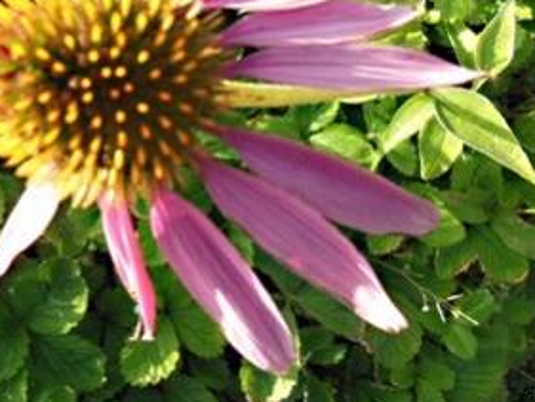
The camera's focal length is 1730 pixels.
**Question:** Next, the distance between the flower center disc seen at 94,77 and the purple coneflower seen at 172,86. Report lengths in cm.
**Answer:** approximately 1.1 centimeters

